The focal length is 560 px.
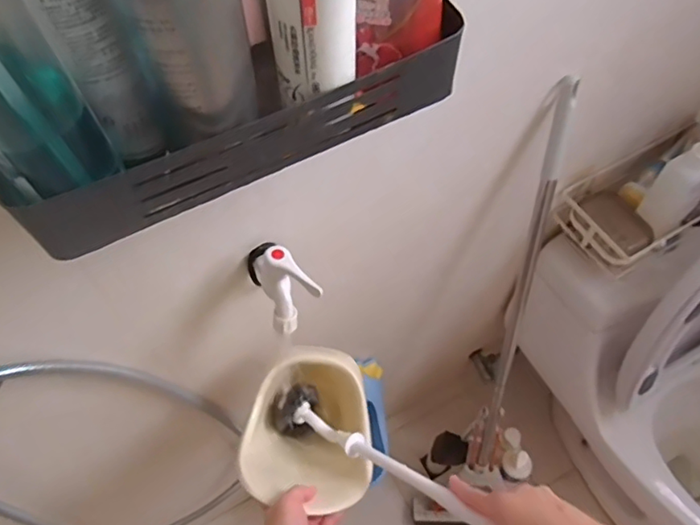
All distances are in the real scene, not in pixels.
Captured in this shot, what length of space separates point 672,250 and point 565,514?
68.6cm

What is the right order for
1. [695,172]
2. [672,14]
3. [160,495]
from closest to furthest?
1. [695,172]
2. [672,14]
3. [160,495]

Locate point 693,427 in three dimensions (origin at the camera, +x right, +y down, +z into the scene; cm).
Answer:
(69.7, 33.4, 113.3)

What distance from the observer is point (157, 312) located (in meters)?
0.614

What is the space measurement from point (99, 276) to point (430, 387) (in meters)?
1.039

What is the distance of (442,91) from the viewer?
39.5 cm

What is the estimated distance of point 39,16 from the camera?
0.906ft

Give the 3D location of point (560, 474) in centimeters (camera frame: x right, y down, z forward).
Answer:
(49.4, 49.7, 130.9)

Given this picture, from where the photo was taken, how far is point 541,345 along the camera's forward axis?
1079mm

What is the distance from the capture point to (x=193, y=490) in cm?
100.6

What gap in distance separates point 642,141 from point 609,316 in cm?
29.5

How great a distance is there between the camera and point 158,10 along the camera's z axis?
0.861ft

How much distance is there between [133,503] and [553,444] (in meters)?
0.942

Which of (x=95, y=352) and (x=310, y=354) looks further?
(x=310, y=354)

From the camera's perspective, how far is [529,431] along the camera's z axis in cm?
135.1

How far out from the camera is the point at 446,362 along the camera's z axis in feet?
4.506

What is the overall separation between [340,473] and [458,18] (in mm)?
531

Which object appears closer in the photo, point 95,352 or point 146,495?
point 95,352

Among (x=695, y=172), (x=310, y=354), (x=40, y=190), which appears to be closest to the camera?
(x=40, y=190)

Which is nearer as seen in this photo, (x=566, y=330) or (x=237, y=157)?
(x=237, y=157)

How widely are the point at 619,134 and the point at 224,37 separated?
31.20 inches

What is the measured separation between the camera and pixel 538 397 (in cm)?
136.5

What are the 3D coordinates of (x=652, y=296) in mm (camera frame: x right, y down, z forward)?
(496, 56, 915)
